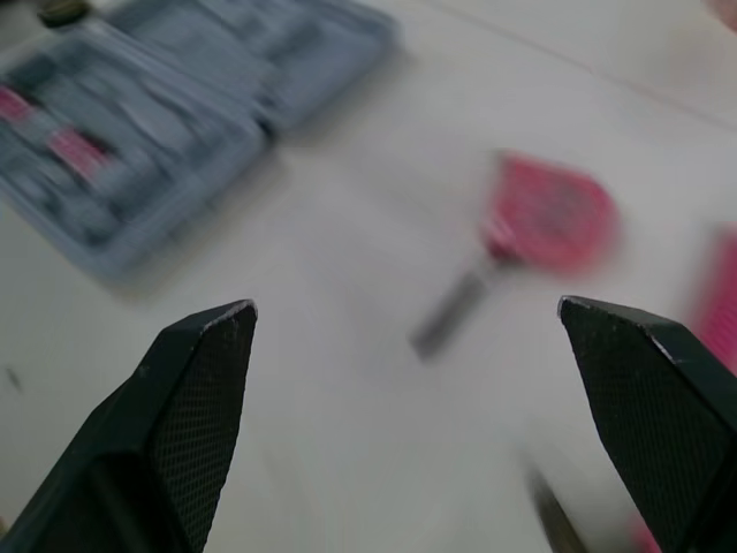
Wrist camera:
estimated 3D distance, the surface at x=152, y=365 to the surface at x=210, y=245 = 6.9 inches
the surface at x=165, y=263 distance to camera = 8.9 inches
the surface at x=152, y=365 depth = 2.6 inches
Distance (the surface at x=169, y=257, the surface at x=161, y=247) = 0.4 inches
the surface at x=169, y=257 range from camera = 8.9 inches
the surface at x=210, y=245 depth value = 9.1 inches
depth reading for the surface at x=161, y=247 = 9.1 inches
the surface at x=656, y=439/the surface at x=565, y=536 farther from lens = The surface at x=565, y=536
